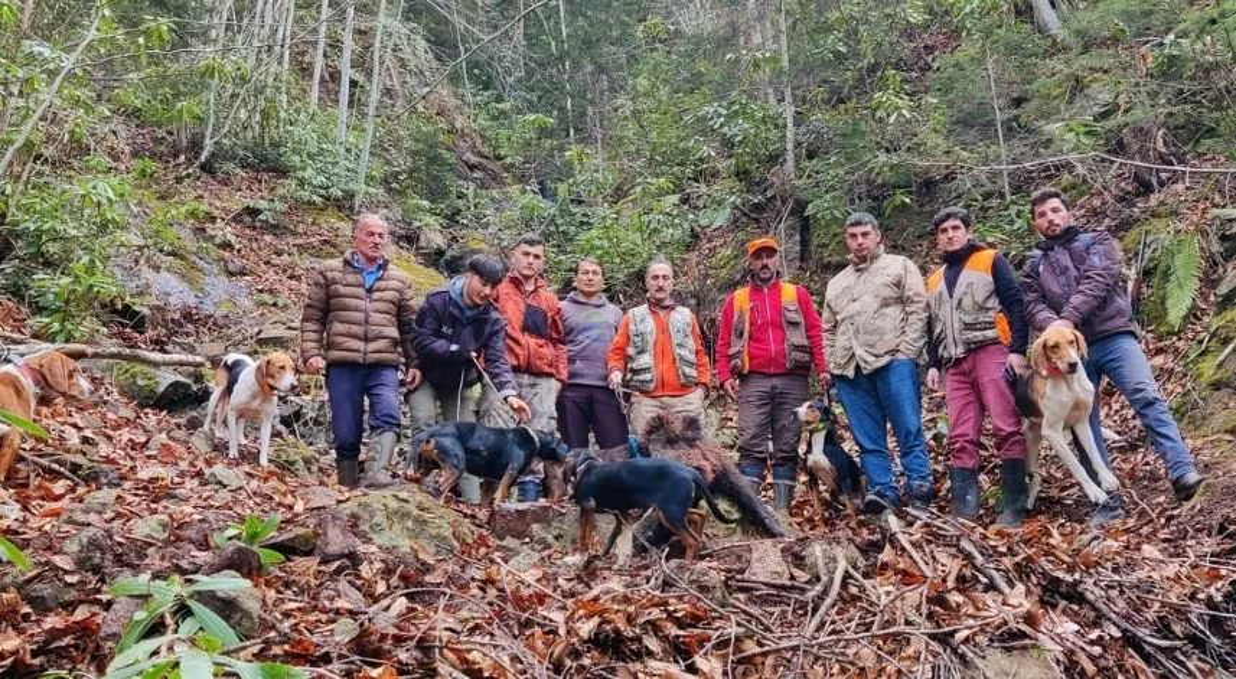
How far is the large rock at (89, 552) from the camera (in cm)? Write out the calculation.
Endpoints: (62, 550), (115, 550)
Actual span ≈ 21.4 cm
Apparent span = 115 − 62 = 53 px
Focal length ≈ 890 px
Depth = focal length × actual span ÷ apparent span = 890 × 21.4 ÷ 53 = 359.4 cm
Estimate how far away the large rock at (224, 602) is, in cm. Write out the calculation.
Endpoints: (210, 576), (261, 619)
Actual span ≈ 23.5 cm
Apparent span = √((261 − 210)² + (619 − 576)²) = 67 px
Depth = focal length × actual span ÷ apparent span = 890 × 23.5 ÷ 67 = 312.2 cm
